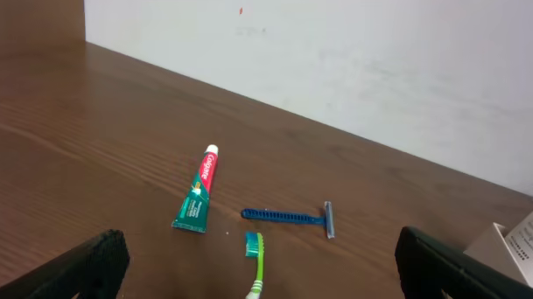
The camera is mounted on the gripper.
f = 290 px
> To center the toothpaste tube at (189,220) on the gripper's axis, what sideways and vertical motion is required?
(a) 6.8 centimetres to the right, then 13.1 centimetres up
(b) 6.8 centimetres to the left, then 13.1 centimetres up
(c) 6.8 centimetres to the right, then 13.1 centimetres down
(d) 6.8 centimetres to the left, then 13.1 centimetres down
d
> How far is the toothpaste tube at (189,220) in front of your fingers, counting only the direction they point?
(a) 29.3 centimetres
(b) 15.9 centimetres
b
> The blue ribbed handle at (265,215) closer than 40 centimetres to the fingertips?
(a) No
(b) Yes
b
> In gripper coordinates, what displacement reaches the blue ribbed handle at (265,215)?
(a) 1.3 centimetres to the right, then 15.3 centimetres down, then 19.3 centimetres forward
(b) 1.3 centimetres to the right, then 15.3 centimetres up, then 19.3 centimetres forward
a
